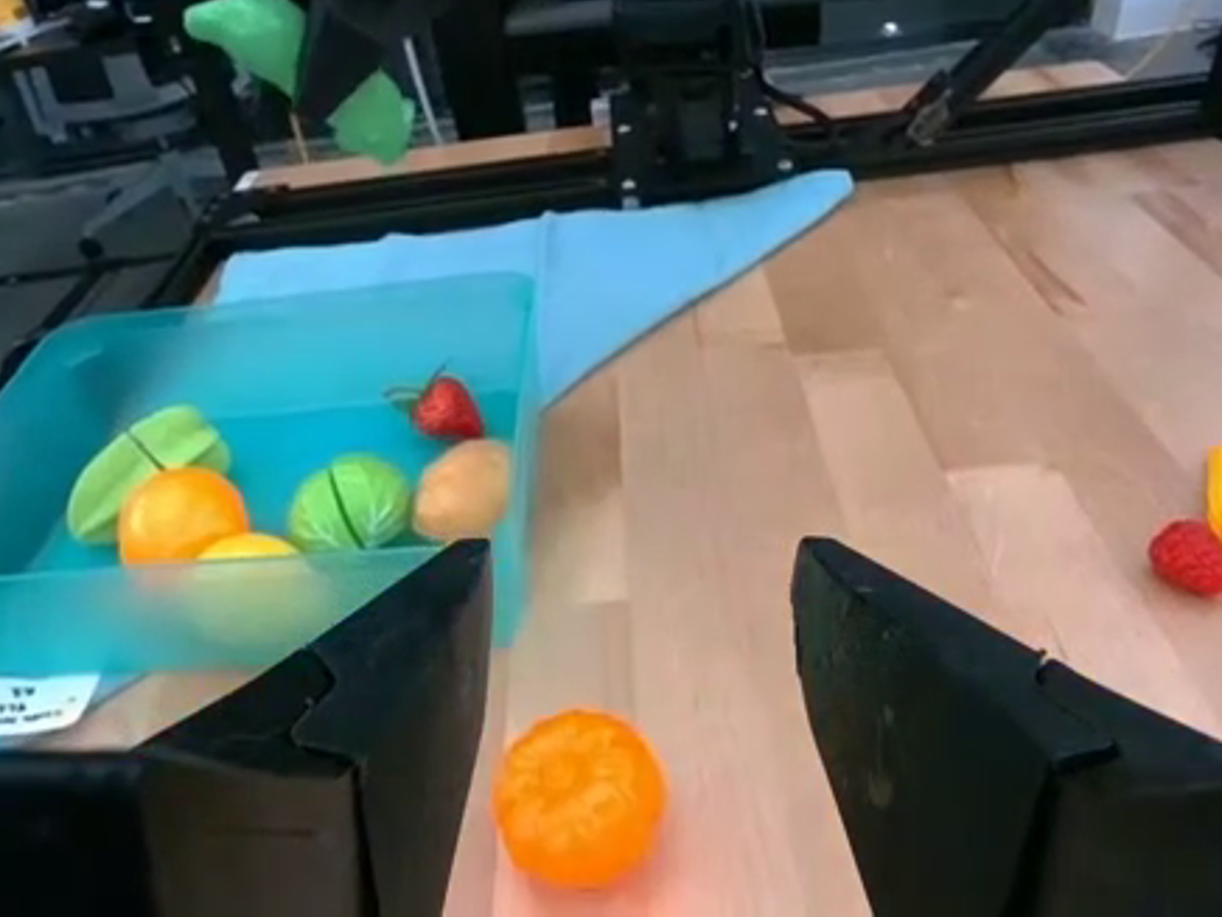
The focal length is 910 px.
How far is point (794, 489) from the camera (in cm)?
39.6
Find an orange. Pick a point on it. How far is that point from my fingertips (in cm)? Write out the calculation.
Where the fingertips would meet: at (650, 580), depth ≈ 11.0 cm
Orange: at (578, 778), depth ≈ 25.9 cm
Ahead = object depth − fingertip depth = 25.9 − 11.0 = 14.9 cm
Right of the fingertips ≈ -0.6 cm
Down from the fingertips ≈ 8.3 cm
Straight-line distance = √(ahead² + right² + down²) = √(14.9² + (-0.6)² + 8.3²) = 17.1 cm
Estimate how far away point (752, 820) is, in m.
0.28
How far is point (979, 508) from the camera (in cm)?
37.1
